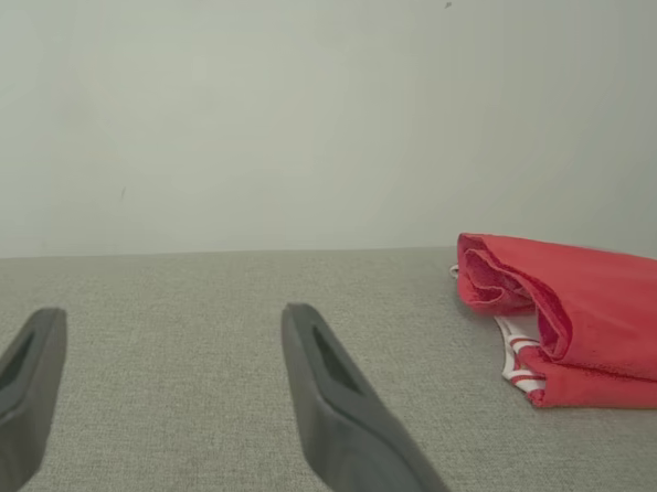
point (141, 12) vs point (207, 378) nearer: point (207, 378)
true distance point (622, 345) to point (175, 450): 233 mm
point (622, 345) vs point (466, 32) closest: point (622, 345)
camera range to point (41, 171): 616 mm
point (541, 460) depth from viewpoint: 272 mm
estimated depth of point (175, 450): 244 mm
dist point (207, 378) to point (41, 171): 463 mm
